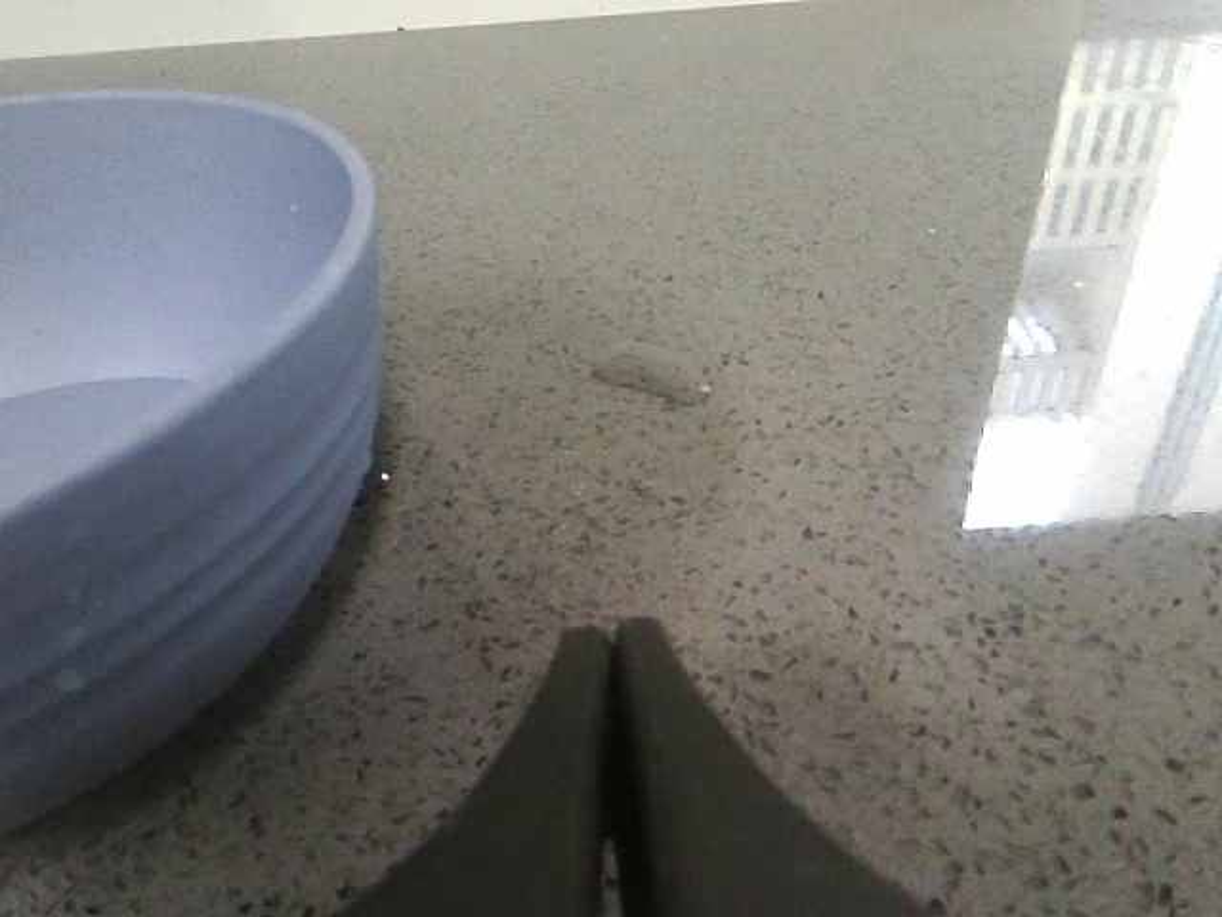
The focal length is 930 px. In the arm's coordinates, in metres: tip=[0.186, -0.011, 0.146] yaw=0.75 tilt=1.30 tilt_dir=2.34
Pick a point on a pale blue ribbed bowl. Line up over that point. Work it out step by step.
Pale blue ribbed bowl: at (153, 421)
Going straight down, the gripper lands at: (642, 827)
Offset right in the picture ≈ -0.044 m
Offset up in the picture ≈ 0.003 m
Picture right, in the arm's axes = (cos(yaw), sin(yaw)) = (cos(0.75), sin(0.75)) = (0.732, 0.682)
Picture up, in the arm's axes = (-sin(yaw), cos(yaw)) = (-0.682, 0.732)
Move = offset right × picture right + offset up × picture up = -0.044 × (0.732, 0.682) + 0.003 × (-0.682, 0.732) = (-0.034, -0.028) m
Target = tip + move = (0.186, -0.011) + (-0.034, -0.028) = (0.152, -0.039) m
Length of the move = √((-0.034)² + (-0.028)²) = 0.044 m
Lined up before the move (within 0.02 m)? 0.044 ≥ 0.02, so no
